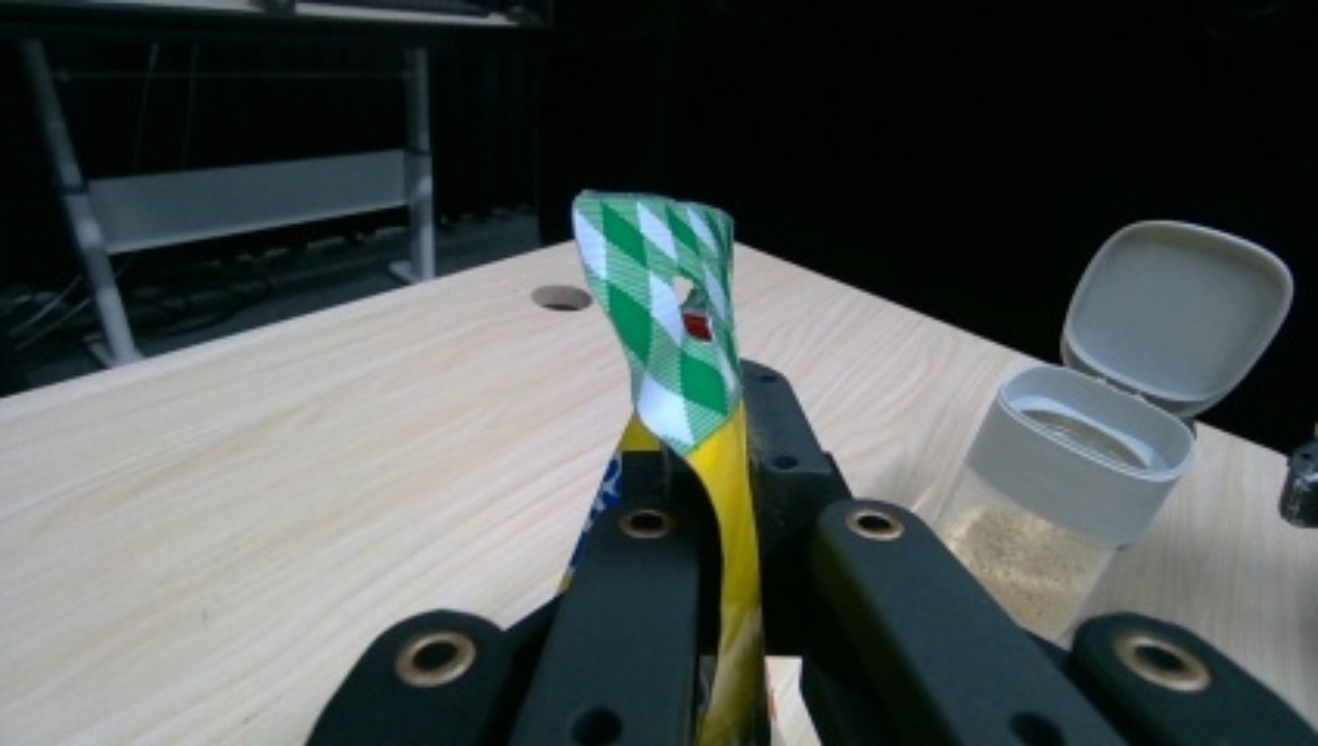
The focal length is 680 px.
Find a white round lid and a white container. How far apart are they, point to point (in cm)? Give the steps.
White round lid: pixel (1182, 293), depth ≈ 30.1 cm
White container: pixel (1142, 327), depth ≈ 31.6 cm
Difference in the image plane ≈ 1.6 cm
Depth difference = 31.6 - 30.1 = 1.5 cm
Total distance = sqrt(difference in the image plane^2 + depth difference^2) = sqrt(1.6^2 + 1.5^2) = 2.2 cm
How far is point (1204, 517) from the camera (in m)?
0.42
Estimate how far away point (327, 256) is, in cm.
213.4
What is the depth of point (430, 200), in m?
1.93
